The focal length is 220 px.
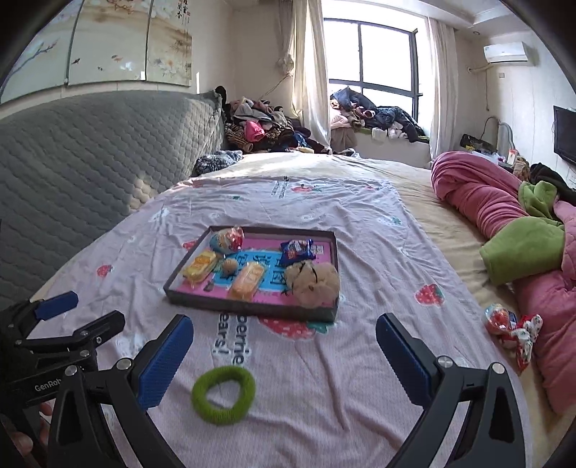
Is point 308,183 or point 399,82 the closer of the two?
point 308,183

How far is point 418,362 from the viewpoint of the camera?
6.6 centimetres

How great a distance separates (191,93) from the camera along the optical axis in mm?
1306

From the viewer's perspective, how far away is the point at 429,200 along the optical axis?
2.523ft

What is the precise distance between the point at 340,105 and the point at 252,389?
118.40 inches

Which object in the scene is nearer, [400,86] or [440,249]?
[440,249]

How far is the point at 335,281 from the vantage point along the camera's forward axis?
1.064 feet

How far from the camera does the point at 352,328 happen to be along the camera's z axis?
1.009 ft

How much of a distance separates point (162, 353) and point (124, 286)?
16.72 inches

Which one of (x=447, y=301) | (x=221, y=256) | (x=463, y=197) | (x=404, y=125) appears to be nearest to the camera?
(x=447, y=301)

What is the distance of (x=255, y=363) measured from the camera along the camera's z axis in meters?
0.264

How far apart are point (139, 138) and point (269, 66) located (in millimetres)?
2164

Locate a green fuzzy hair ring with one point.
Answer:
(223, 388)

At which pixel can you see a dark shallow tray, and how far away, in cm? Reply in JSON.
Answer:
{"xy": [248, 310], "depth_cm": 33.8}

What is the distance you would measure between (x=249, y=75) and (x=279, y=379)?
117.67 inches

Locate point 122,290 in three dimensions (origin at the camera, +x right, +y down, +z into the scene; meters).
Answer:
(-0.342, 0.081, 0.368)

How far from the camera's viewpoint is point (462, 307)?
1.009 ft

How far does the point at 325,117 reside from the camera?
2.180 meters

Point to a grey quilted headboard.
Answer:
[89,151]

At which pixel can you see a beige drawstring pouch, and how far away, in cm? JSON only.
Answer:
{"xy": [313, 279], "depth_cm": 32.0}

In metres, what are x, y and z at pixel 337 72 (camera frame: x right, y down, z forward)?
(0.777, -2.667, 2.430)
